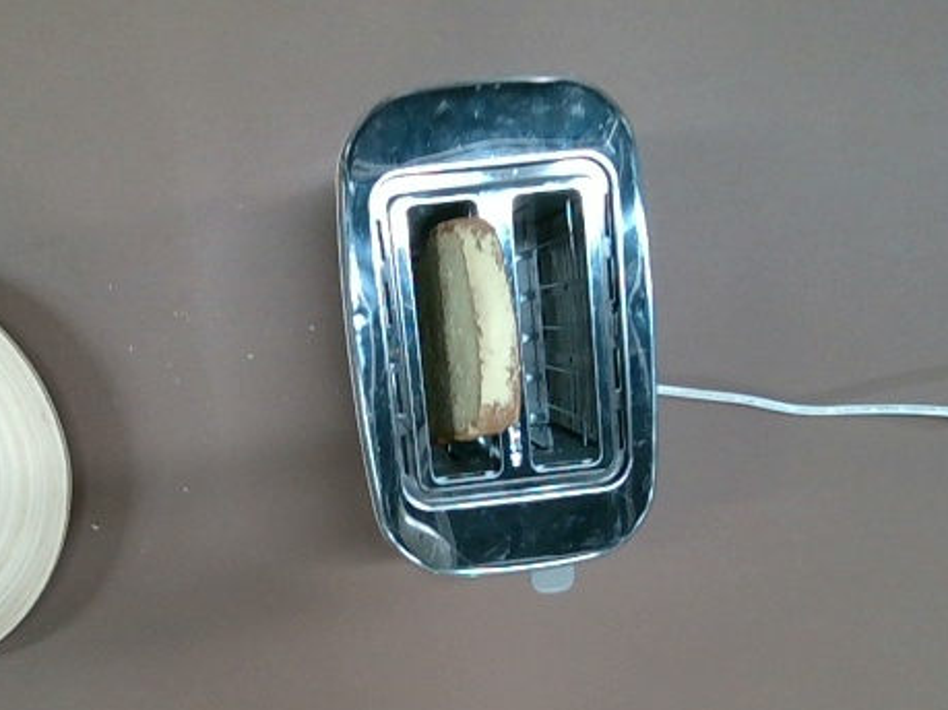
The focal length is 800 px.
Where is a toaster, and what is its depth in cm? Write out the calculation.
Location: (515, 531)
Endpoints: (481, 84), (517, 569)
Apparent size = √((517 - 481)² + (569 - 84)²) = 486 px
Real size ≈ 24.1 cm
Distance = focal length · real size / apparent size = 800 · 24.1 / 486 = 39.7 cm
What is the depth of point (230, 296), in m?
0.564
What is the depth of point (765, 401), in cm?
59.0
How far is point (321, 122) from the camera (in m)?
0.546
